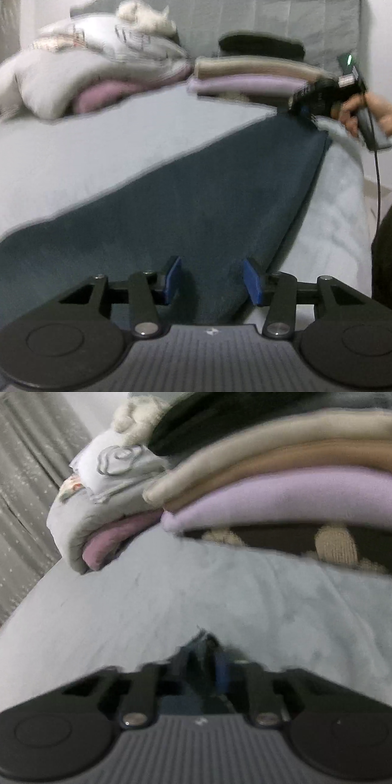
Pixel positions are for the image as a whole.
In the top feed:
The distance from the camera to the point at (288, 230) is 21.9 centimeters.
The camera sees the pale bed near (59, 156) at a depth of 37.8 centimeters.
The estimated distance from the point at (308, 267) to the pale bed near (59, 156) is 44.5 centimeters.
